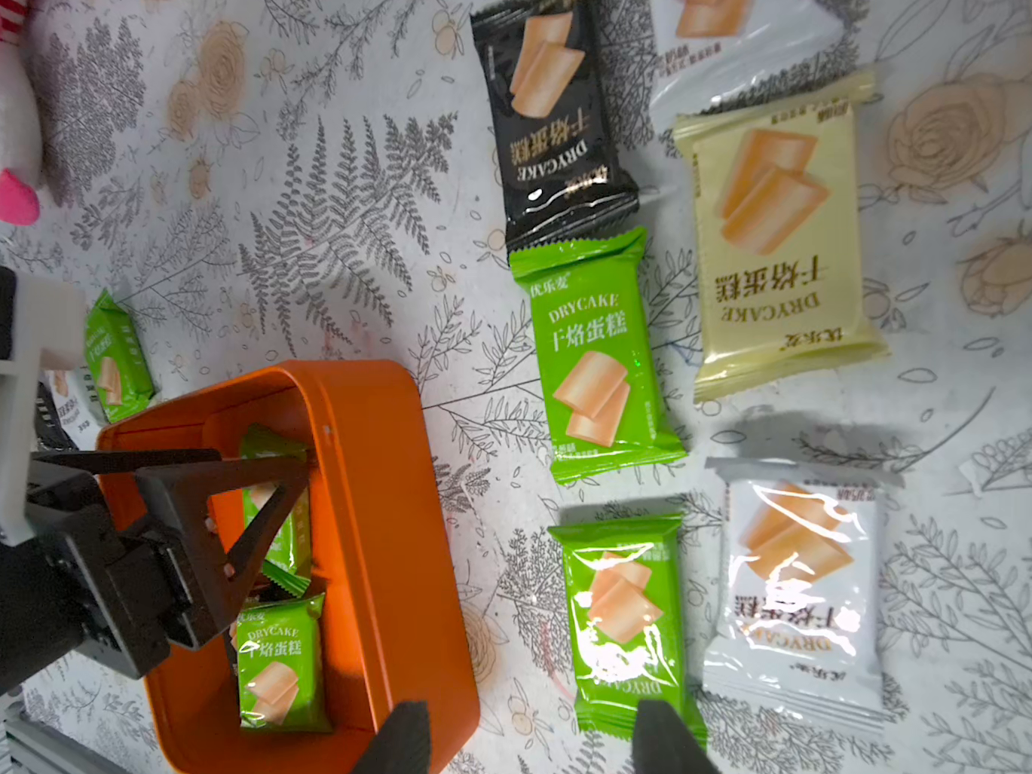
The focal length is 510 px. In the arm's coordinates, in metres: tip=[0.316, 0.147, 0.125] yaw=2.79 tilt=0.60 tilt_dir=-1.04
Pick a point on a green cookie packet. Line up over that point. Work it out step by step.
Green cookie packet: pixel (610, 432)
Going straight down, the gripper lands at: (660, 570)
Error right in the picture: about -0.019 m
Error up in the picture: about 0.044 m
Picture right, in the arm's axes = (cos(yaw), sin(yaw)) = (cos(2.79), sin(2.79)) = (-0.939, 0.344)
Picture up, in the arm's axes = (-sin(yaw), cos(yaw)) = (-0.344, -0.939)
Move = error right * picture right + error up * picture up = -0.019 * (-0.939, 0.344) + 0.044 * (-0.344, -0.939) = (0.003, -0.048) m
New position = tip + move = (0.316, 0.147) + (0.003, -0.048) = (0.319, 0.099) m
Distance to move = sqrt(0.003^2 + (-0.048)^2) = 0.048 m
Lined up before the move (within 0.02 m)? 0.048 >= 0.02, so no
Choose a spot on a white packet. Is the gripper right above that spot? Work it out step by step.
White packet: pixel (736, 36)
Going straight down, the gripper lands at: (660, 570)
Error right in the picture: about 0.019 m
Error up in the picture: about 0.153 m
Picture right, in the arm's axes = (cos(yaw), sin(yaw)) = (cos(2.79), sin(2.79)) = (-0.939, 0.344)
Picture up, in the arm's axes = (-sin(yaw), cos(yaw)) = (-0.344, -0.939)
Move = error right * picture right + error up * picture up = 0.019 * (-0.939, 0.344) + 0.153 * (-0.344, -0.939) = (-0.070, -0.137) m
New position = tip + move = (0.316, 0.147) + (-0.070, -0.137) = (0.246, 0.010) m
Distance to move = sqrt((-0.070)^2 + (-0.137)^2) = 0.154 m
Lined up (within 0.02 m)? 0.154 >= 0.02, so no
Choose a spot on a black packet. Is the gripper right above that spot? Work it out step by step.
Black packet: pixel (570, 190)
Going straight down, the gripper lands at: (660, 570)
Error right in the picture: about -0.033 m
Error up in the picture: about 0.123 m
Picture right, in the arm's axes = (cos(yaw), sin(yaw)) = (cos(2.79), sin(2.79)) = (-0.939, 0.344)
Picture up, in the arm's axes = (-sin(yaw), cos(yaw)) = (-0.344, -0.939)
Move = error right * picture right + error up * picture up = -0.033 * (-0.939, 0.344) + 0.123 * (-0.344, -0.939) = (-0.011, -0.127) m
New position = tip + move = (0.316, 0.147) + (-0.011, -0.127) = (0.305, 0.020) m
Distance to move = sqrt((-0.011)^2 + (-0.127)^2) = 0.127 m
Lined up (within 0.02 m)? 0.127 >= 0.02, so no
